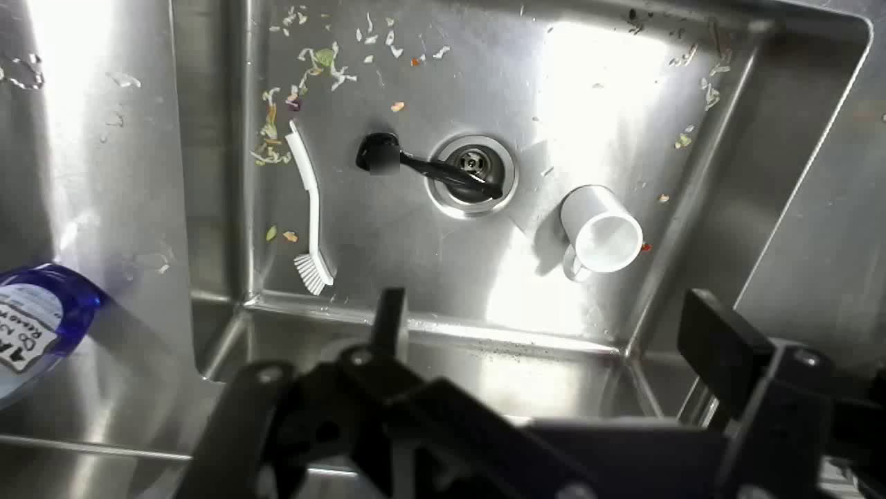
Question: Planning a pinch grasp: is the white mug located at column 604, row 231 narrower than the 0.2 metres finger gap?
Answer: yes

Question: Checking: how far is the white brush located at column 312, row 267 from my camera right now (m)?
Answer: approx. 0.764 metres

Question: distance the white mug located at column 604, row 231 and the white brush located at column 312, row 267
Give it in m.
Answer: approx. 0.424 metres

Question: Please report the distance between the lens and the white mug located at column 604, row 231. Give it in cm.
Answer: approx. 67.4 centimetres

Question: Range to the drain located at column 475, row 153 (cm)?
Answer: approx. 68.8 centimetres

